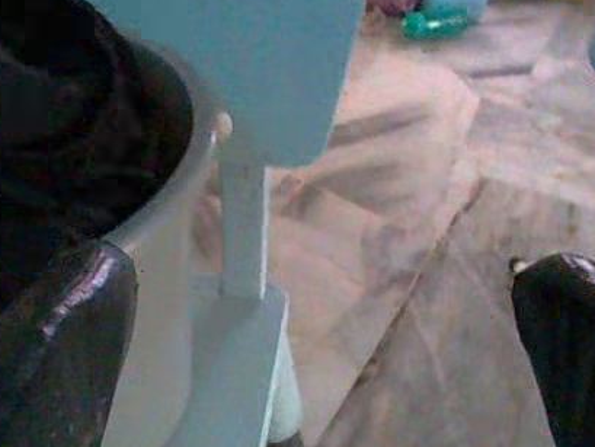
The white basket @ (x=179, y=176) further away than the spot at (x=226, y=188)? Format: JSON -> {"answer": false}
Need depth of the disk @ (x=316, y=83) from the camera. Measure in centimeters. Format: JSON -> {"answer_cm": null}
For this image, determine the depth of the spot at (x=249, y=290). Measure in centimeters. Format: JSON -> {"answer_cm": 65.2}
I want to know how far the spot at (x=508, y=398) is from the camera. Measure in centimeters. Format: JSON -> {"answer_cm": 91.2}
